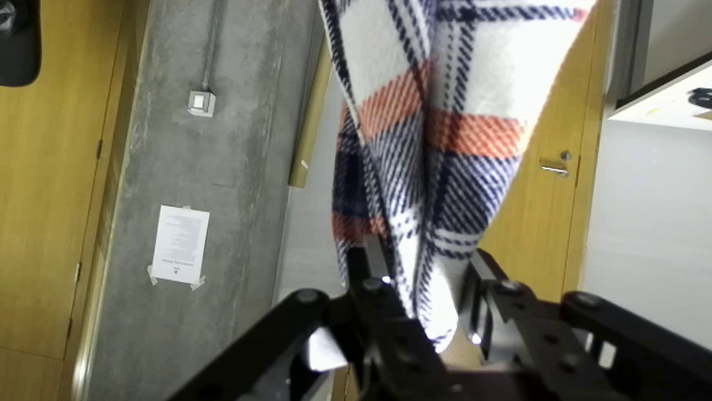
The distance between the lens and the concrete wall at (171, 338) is 171 centimeters.
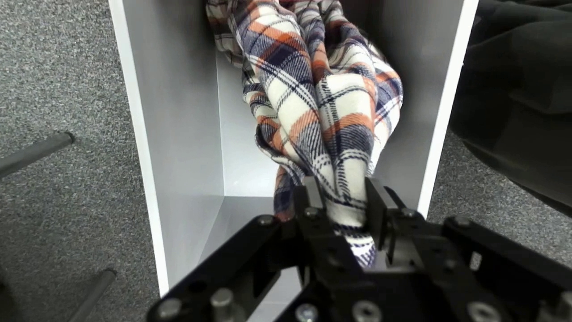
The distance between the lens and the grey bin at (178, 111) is 50 centimeters.
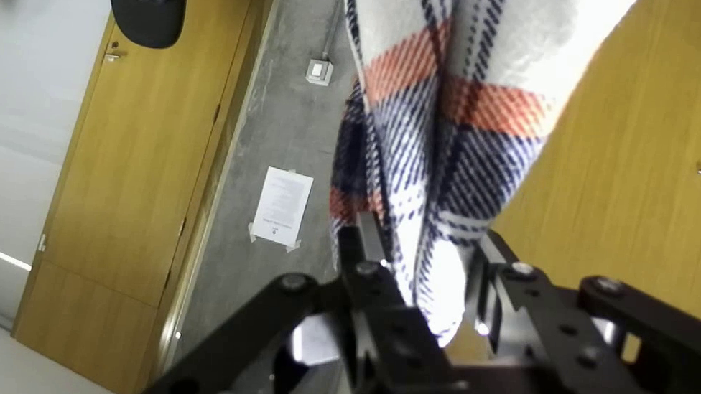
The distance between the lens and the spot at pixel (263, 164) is 207 centimeters.
